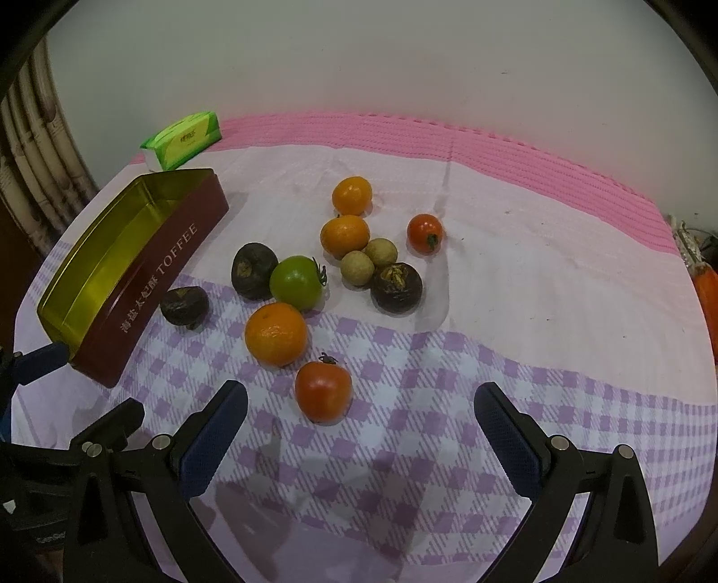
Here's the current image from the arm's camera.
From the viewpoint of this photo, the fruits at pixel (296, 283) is 0.176 m away.
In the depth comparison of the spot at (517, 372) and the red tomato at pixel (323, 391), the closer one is the red tomato at pixel (323, 391).
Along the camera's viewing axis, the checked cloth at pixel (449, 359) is 0.158 m out.
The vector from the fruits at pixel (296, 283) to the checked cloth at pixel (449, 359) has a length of 0.107 m.
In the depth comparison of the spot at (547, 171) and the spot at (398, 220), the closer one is the spot at (398, 220).
